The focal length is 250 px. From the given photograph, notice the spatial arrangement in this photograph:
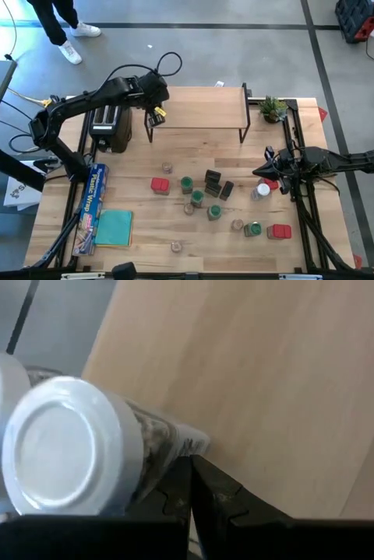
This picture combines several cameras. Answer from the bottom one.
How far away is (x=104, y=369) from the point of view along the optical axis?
19.4cm

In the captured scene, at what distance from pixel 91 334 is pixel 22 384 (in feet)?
4.843

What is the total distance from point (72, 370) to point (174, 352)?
1.404 m

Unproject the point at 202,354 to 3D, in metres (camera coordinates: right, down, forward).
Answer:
(0.010, -0.044, 0.171)

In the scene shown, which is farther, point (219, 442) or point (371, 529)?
point (219, 442)

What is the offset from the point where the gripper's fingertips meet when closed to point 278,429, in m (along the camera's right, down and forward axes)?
(0.053, -0.014, 0.043)

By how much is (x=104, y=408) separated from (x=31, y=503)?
1.39 inches

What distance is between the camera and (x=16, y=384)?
83mm

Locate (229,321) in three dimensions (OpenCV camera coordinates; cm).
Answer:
(2.7, -6.4, 16.8)

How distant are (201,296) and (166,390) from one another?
69 mm

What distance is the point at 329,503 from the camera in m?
0.141

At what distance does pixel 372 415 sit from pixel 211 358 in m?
0.094

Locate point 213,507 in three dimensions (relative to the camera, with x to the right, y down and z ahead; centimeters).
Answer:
(0.7, 2.4, 7.0)

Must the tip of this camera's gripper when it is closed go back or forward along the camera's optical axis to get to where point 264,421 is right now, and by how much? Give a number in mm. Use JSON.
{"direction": "forward", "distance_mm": 45}

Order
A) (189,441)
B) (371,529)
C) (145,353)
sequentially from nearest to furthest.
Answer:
(371,529), (189,441), (145,353)

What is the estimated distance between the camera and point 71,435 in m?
0.069

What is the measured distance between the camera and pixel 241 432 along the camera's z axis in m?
0.158

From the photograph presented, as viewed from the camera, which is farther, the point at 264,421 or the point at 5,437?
the point at 264,421

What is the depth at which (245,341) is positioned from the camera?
164mm

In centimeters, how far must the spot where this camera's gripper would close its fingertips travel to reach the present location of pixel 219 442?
5.6

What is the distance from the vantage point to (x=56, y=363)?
1.436 m

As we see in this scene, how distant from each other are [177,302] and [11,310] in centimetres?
196.3

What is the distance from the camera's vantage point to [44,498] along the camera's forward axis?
0.069 metres

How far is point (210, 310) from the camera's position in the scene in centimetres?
17.3

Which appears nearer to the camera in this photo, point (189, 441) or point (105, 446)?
point (105, 446)

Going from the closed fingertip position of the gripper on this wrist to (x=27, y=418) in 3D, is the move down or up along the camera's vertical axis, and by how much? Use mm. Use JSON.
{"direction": "up", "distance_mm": 20}

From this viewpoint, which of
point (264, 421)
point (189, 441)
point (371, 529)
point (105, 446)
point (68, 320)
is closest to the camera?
point (371, 529)
